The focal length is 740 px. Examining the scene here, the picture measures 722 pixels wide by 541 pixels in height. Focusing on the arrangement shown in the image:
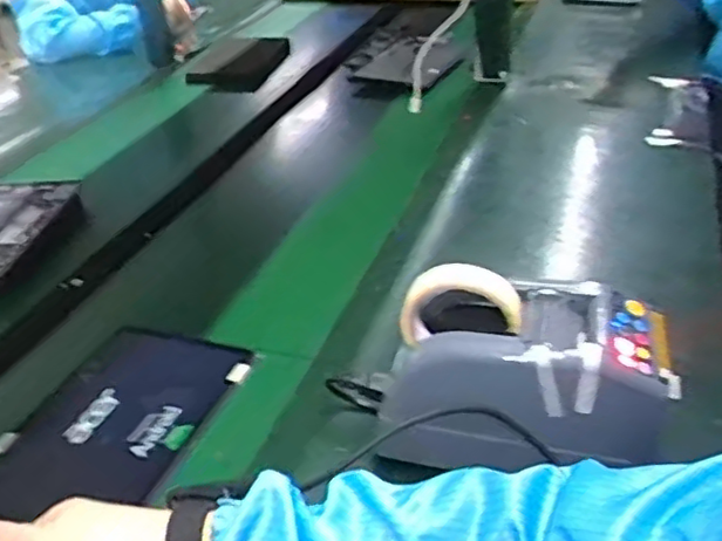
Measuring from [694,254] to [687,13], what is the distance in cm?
65.8

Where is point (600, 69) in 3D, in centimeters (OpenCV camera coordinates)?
(44.1, -37.0, 136.2)

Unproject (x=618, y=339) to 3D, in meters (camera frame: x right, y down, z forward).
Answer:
(0.185, 0.049, 0.532)

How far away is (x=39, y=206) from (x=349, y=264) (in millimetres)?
527

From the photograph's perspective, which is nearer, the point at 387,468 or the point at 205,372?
the point at 387,468

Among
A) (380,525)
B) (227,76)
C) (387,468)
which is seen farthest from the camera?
(227,76)

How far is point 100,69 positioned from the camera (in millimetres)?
1702

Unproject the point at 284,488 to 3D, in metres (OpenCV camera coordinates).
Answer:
(-0.044, 0.126, 0.426)

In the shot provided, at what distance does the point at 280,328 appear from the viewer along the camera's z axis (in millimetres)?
1403

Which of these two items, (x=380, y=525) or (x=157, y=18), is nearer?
(x=380, y=525)

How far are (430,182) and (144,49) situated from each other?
1.002m

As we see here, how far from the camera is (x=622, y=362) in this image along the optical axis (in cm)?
51.9

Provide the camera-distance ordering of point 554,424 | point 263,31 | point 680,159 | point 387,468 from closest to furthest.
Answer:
point 554,424, point 387,468, point 680,159, point 263,31

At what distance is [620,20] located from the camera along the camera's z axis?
158.9cm

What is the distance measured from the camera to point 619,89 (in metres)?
1.285

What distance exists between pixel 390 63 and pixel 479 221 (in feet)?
2.117

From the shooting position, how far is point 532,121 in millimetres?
1230

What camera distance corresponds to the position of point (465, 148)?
1156mm

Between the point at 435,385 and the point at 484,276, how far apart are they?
90 mm

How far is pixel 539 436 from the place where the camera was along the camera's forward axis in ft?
1.817

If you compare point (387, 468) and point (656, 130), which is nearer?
point (387, 468)

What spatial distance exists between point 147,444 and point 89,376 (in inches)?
5.21

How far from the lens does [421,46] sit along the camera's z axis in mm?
1464
